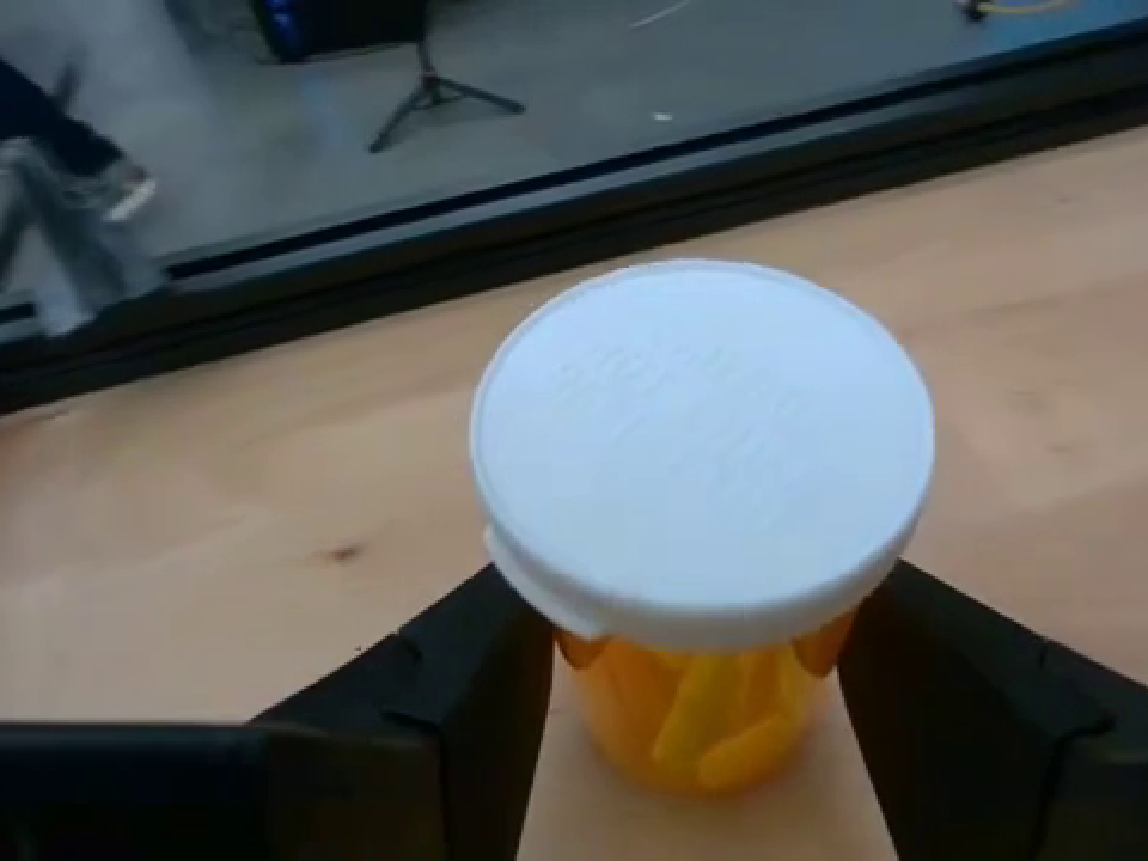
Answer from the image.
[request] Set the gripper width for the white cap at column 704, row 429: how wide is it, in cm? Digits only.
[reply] 5.0
